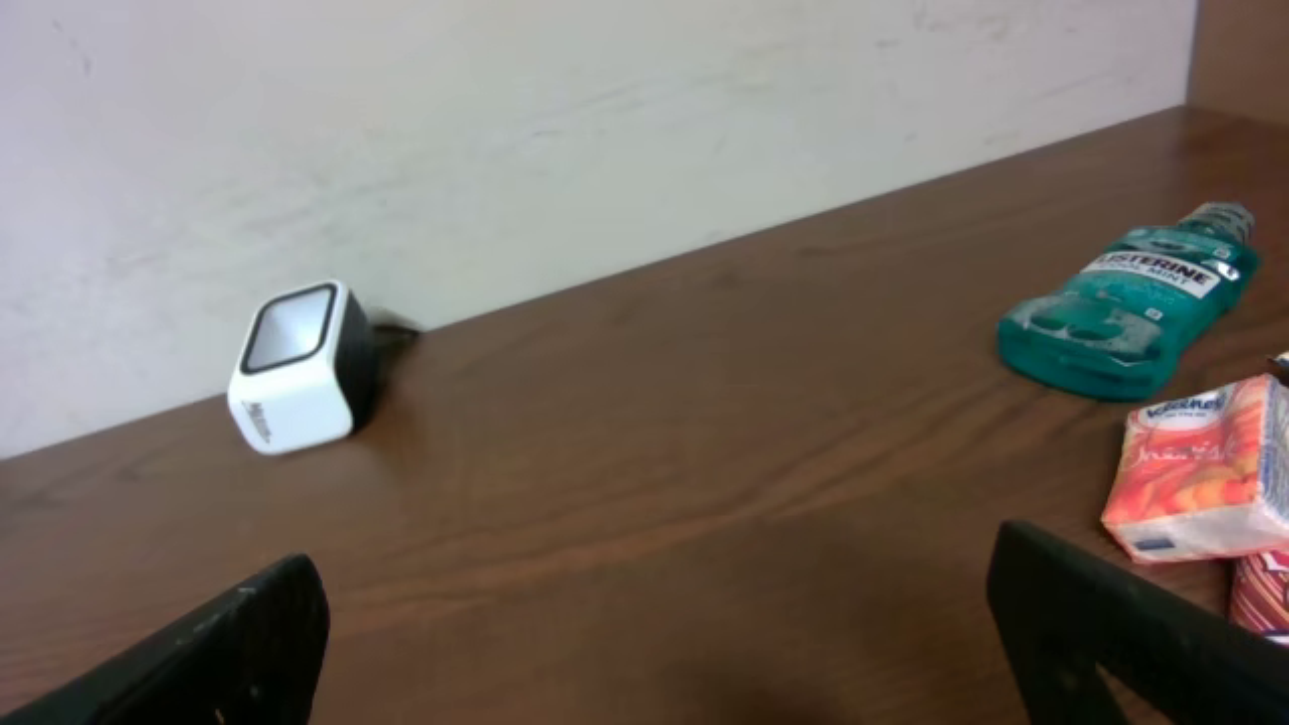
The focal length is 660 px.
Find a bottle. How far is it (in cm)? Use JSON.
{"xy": [1128, 303], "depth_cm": 32.3}
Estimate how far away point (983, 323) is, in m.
0.403
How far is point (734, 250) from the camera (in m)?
0.591
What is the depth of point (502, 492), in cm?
39.2
